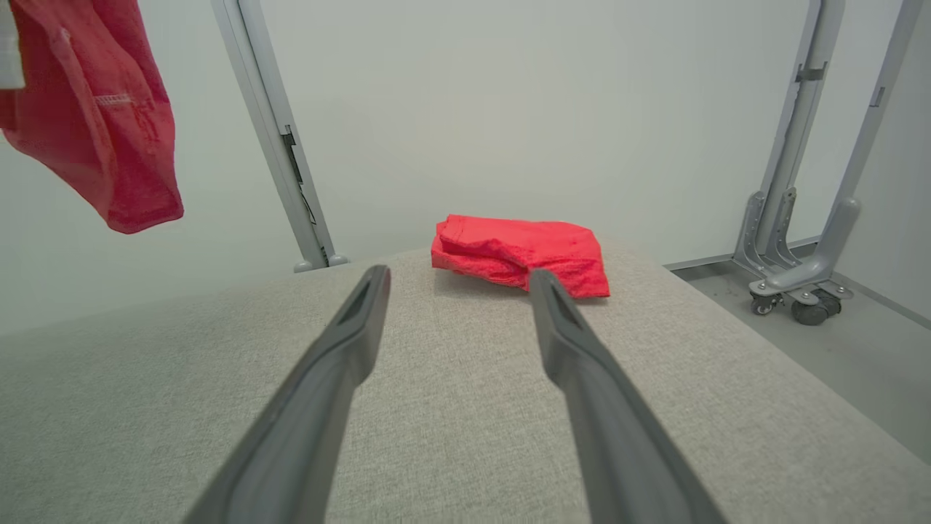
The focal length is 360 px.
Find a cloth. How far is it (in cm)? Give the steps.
Pixel: (489, 248)
Endpoints: (434, 238), (603, 265)
Apparent size = √((603 − 434)² + (265 − 238)²) = 171 px
Physical size ≈ 15.2 cm
Distance from the camera = focal length × physical size / apparent size = 360 × 15.2 / 171 = 32.0 cm
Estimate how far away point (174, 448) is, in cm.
21.9
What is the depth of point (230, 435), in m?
0.224
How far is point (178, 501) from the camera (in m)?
0.190
